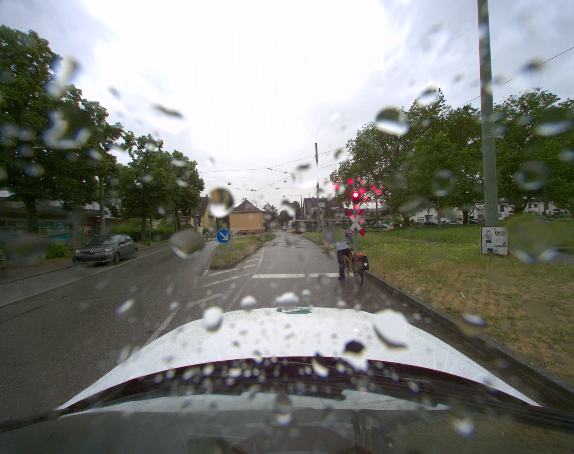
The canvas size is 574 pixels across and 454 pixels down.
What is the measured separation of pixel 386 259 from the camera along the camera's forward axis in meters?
6.78

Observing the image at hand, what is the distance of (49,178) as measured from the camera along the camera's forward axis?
44.2ft

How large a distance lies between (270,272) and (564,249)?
1184 cm

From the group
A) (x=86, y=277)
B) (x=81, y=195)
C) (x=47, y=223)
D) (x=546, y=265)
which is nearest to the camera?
(x=546, y=265)

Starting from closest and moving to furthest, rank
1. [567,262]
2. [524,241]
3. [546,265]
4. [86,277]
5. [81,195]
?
1. [546,265]
2. [567,262]
3. [86,277]
4. [524,241]
5. [81,195]

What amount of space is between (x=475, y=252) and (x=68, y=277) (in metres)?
14.9

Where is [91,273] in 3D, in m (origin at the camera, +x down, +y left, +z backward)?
(1.94, 8.31, -8.94)

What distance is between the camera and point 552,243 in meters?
10.1

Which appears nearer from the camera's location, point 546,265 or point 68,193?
point 546,265

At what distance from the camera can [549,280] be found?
185 inches

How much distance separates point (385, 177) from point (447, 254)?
25.9 metres

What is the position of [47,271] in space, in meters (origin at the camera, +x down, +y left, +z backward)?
(1.94, 10.41, -9.17)

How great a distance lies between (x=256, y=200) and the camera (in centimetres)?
902

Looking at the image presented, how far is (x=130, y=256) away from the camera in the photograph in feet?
42.7

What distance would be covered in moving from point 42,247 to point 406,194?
32.9 m

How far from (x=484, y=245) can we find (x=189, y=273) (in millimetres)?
10135

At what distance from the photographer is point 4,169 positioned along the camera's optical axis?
11726mm

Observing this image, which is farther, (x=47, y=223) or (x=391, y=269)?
(x=47, y=223)

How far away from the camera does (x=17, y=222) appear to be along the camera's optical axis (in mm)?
17416

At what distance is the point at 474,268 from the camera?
5.96 m

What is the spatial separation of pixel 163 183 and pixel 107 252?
1255 centimetres

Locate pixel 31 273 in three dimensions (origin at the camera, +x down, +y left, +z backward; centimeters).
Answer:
(193, 1067, -882)

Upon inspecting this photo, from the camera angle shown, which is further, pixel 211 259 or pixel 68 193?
pixel 68 193
